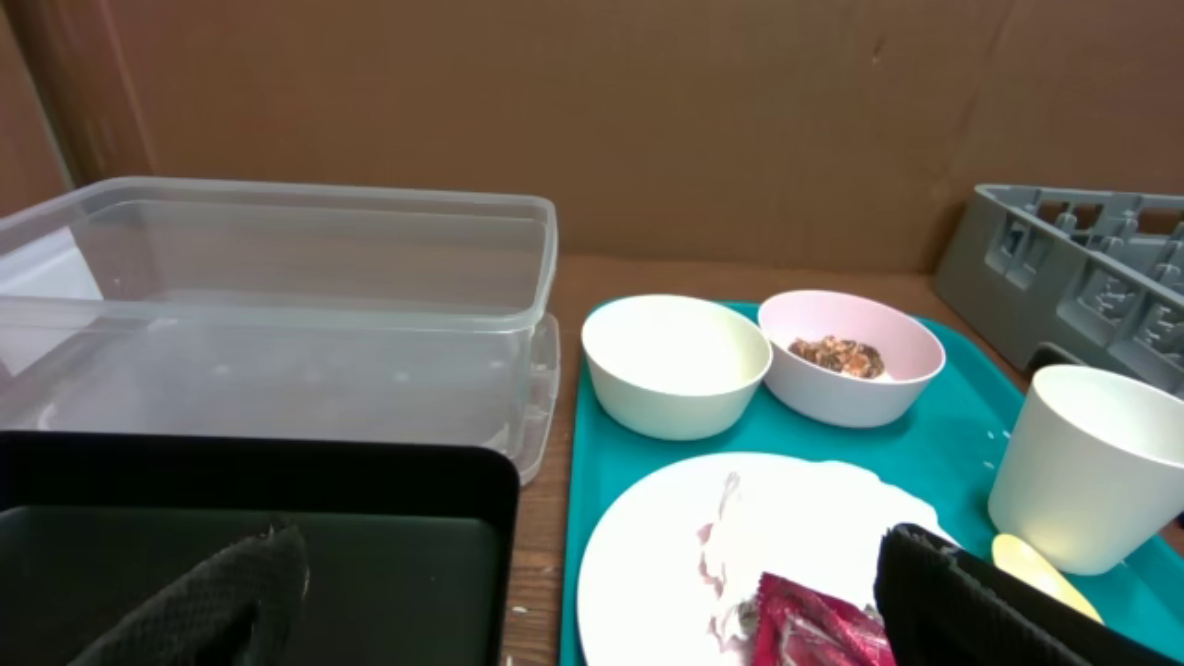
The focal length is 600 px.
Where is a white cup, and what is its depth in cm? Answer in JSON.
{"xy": [1086, 493], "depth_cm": 26.8}
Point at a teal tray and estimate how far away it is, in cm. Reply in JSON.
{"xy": [935, 454], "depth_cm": 36.9}
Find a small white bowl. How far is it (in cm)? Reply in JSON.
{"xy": [679, 357], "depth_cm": 42.5}
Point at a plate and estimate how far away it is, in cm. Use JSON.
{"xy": [827, 507], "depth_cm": 30.8}
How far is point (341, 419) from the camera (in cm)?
31.4
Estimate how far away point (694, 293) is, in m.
0.550
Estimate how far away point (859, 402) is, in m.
0.363
